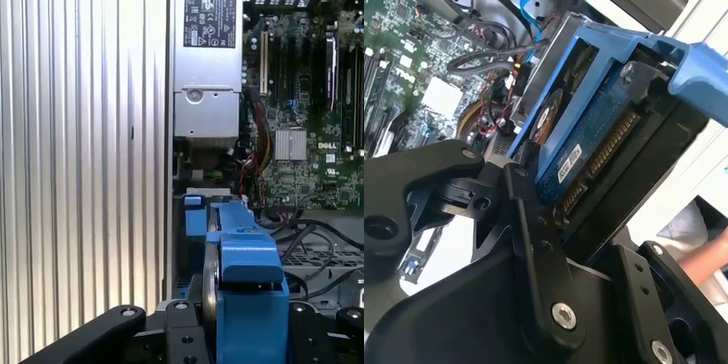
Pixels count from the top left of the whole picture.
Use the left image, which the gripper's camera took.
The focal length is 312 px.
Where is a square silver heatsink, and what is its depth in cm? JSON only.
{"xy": [291, 146], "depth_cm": 44.1}
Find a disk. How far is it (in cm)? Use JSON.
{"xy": [245, 259], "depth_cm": 10.1}
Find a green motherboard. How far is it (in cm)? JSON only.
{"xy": [309, 94], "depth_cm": 44.4}
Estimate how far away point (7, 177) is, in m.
0.470
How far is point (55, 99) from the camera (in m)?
0.464
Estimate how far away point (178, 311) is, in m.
0.108
